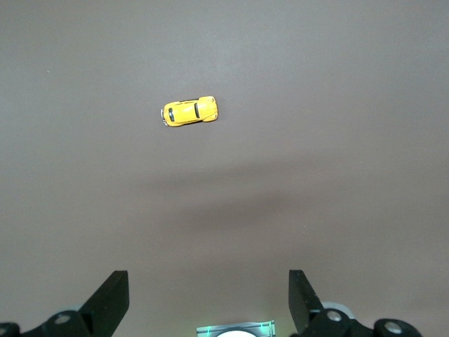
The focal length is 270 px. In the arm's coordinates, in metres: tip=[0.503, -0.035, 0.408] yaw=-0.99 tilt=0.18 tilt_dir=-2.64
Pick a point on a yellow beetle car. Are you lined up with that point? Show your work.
Yellow beetle car: pixel (177, 114)
Going straight down, the gripper lands at: (224, 148)
Error right in the image ≈ -0.088 m
Error up in the image ≈ 0.072 m
Image right, in the arm's axes = (cos(yaw), sin(yaw)) = (cos(-0.99), sin(-0.99)) = (0.549, -0.836)
Image up, in the arm's axes = (-sin(yaw), cos(yaw)) = (0.836, 0.549)
Move = error right · image right + error up · image up = -0.088 · (0.549, -0.836) + 0.072 · (0.836, 0.549) = (0.012, 0.113) m
Target = tip + move = (0.503, -0.035) + (0.012, 0.113) = (0.515, 0.078) m
Distance to move = √(0.012² + 0.113²) = 0.114 m
Lined up (within 0.02 m)? 0.114 ≥ 0.02, so no
